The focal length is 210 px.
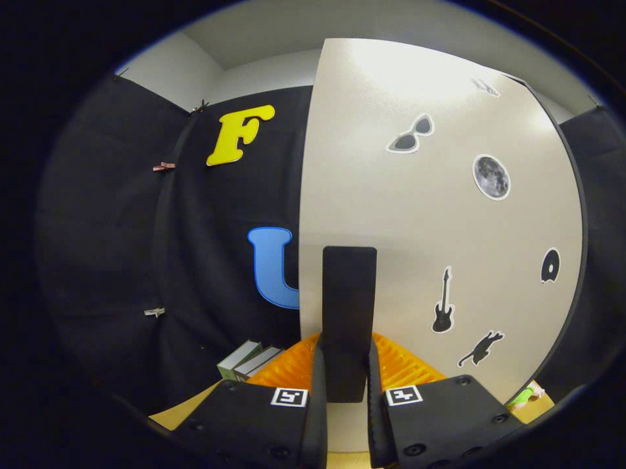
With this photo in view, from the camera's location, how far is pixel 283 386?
0.250 ft

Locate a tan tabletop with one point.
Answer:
[181,412]

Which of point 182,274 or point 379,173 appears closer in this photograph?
point 379,173

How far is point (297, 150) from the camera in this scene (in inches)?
25.46

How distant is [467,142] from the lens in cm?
14.2

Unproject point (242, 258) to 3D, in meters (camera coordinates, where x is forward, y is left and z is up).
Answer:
(0.657, 0.226, -0.084)

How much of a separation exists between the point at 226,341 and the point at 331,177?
29.68 inches

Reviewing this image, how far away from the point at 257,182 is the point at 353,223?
586 mm

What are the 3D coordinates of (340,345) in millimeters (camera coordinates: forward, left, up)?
(115, -15, -79)

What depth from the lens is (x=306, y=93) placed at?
670 mm

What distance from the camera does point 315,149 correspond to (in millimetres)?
163

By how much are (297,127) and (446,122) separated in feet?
2.04

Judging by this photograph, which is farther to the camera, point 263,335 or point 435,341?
point 263,335

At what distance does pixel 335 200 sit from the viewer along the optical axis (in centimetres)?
15.8

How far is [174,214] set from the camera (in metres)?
0.71

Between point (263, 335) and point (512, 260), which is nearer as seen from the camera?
point (512, 260)

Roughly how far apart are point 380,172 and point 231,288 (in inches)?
25.32

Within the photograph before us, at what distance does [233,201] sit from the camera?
681 mm

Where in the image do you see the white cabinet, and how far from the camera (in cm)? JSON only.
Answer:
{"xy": [419, 215], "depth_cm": 15.0}
